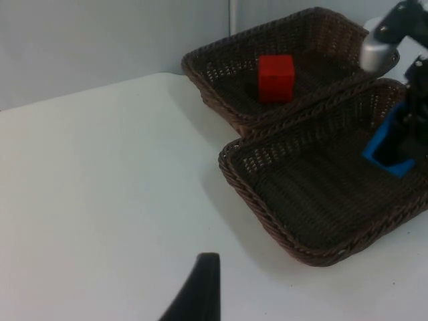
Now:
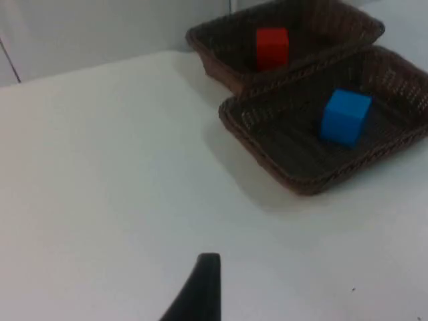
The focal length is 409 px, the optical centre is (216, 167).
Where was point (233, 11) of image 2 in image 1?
[232, 29]
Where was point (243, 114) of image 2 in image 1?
[245, 159]
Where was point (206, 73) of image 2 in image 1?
[204, 103]
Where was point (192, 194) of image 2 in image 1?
[190, 253]
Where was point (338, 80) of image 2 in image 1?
[348, 117]
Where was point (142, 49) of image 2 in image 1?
[134, 72]
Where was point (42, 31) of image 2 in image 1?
[22, 57]
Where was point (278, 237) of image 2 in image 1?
[285, 309]
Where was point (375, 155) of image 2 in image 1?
[393, 220]
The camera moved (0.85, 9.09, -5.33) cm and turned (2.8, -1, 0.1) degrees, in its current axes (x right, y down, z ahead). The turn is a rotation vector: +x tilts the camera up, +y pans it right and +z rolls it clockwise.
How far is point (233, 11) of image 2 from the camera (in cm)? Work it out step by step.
In image 1: (232, 29)
Lens distortion: small
With the camera's turn undone = (232, 29) rotated by (-2.8, 1, -0.1) degrees = (239, 51)
Disparity in y = 51 - 11 = 40 px
Pixels from centre = 51 - 167 = -116 px
Depth = (focal length × move down - pixels from centre × move ahead) / disparity = (409 × 9.09 - (-116) × (-5.33)) / 40 = (3717.81 - 618.28) / 40 = 3099.53 / 40 = 77.5 cm
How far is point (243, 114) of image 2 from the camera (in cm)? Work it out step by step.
In image 1: (245, 159)
Lens distortion: small
With the camera's turn undone = (245, 159) rotated by (-2.8, 1, -0.1) degrees = (252, 179)
Disparity in y = 179 - 114 = 65 px
Pixels from centre = 179 - 167 = 12 px
Depth = (focal length × move down - pixels from centre × move ahead) / disparity = (409 × 9.09 - 12 × (-5.33)) / 65 = (3717.81 - (-63.96)) / 65 = 3781.77 / 65 = 58.2 cm
